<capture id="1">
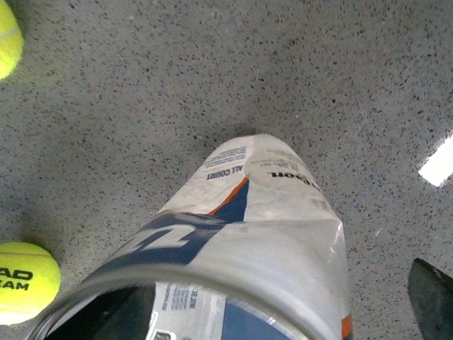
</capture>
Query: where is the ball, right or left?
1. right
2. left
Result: 2
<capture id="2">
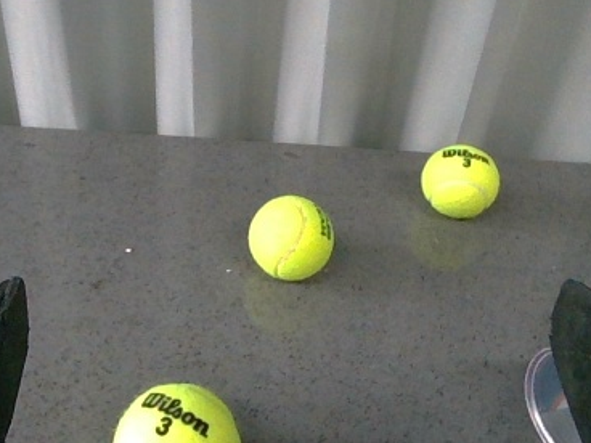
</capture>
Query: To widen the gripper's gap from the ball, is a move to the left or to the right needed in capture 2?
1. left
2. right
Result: 2
